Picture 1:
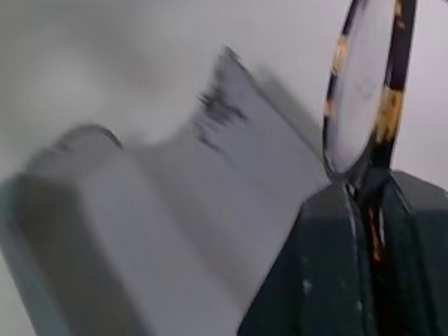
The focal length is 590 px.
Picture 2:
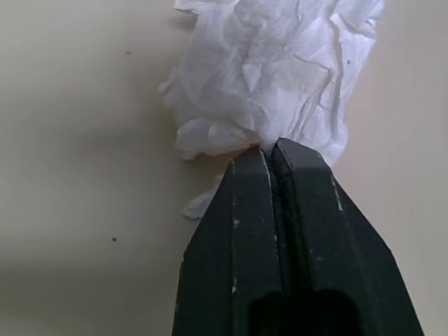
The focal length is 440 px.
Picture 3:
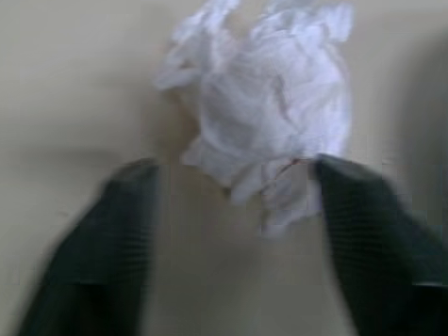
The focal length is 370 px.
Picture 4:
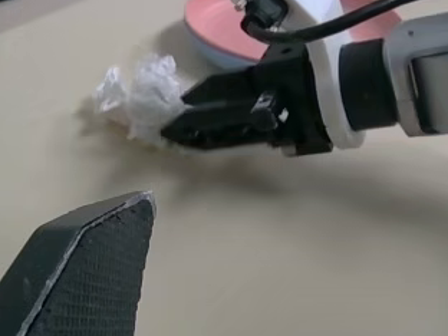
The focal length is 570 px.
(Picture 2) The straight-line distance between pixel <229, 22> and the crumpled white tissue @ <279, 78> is 1.9 cm.
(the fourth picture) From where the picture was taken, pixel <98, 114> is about 39.7 cm away.
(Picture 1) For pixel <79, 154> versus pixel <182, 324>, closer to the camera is pixel <182, 324>.
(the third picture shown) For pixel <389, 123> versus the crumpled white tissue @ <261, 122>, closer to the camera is the crumpled white tissue @ <261, 122>.
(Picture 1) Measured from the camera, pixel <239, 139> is 27.0 cm away.
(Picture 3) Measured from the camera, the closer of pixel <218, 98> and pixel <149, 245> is pixel <149, 245>.
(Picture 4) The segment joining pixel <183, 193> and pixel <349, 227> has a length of 9.7 cm.
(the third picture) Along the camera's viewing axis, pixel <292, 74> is 10.4 cm out.
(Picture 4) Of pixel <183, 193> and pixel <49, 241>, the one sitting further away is pixel <183, 193>.
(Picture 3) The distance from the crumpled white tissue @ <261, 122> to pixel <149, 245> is 4.5 cm.
